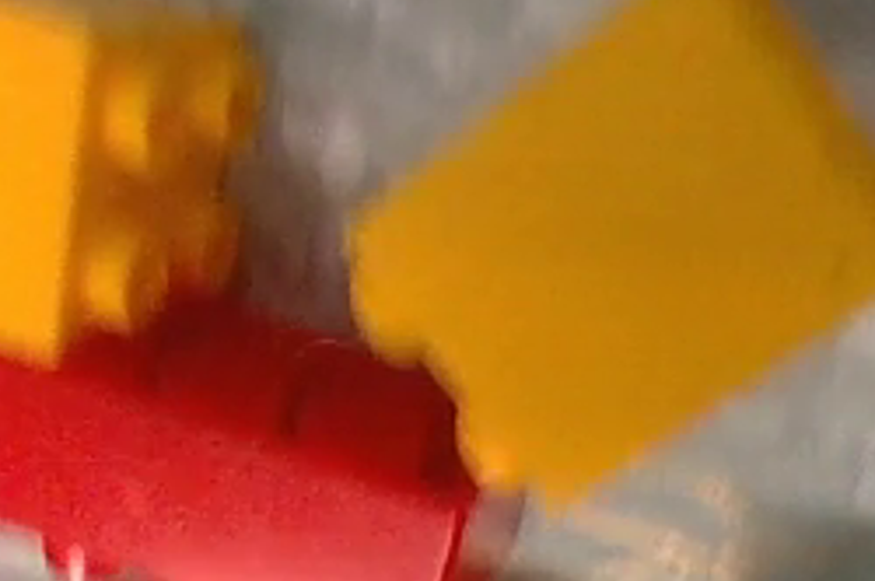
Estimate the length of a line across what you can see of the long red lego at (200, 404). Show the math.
Actual size ≈ 3.0 cm
Edge pixels: (139, 571), (237, 305)
Size in pixels = √((237 - 139)² + (571 - 305)²) = 283 px
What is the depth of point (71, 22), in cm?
11.9
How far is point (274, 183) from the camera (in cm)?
15.2
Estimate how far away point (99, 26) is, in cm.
12.1
